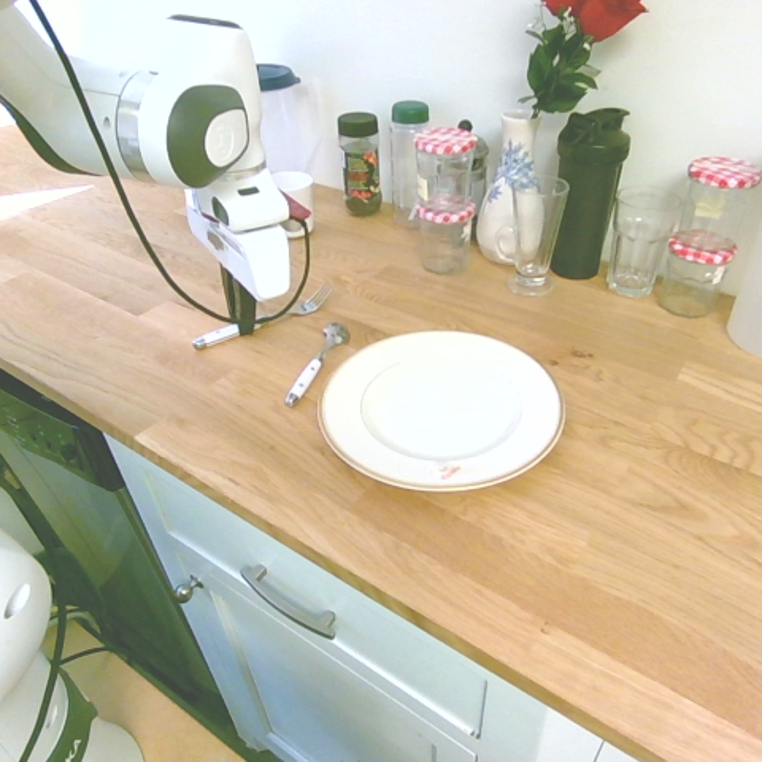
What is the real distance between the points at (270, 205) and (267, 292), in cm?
8.9
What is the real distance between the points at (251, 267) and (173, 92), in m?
0.176
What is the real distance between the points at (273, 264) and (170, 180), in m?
0.136
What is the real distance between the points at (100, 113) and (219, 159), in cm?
9.7
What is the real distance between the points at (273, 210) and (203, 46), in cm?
15.2
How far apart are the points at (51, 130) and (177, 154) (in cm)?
11.1
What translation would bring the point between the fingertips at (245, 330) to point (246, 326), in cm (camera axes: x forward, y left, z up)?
-1.5, -0.6, 0.5
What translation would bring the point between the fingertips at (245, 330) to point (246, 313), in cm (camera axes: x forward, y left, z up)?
-3.0, -1.1, 1.9
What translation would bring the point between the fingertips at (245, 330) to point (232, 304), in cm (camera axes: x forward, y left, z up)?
-3.2, 0.6, 3.0
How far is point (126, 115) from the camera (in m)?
0.512
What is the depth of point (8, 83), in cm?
47.7
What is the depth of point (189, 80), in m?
0.526
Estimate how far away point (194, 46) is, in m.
0.543
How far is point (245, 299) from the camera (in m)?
0.747
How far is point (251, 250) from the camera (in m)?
0.631
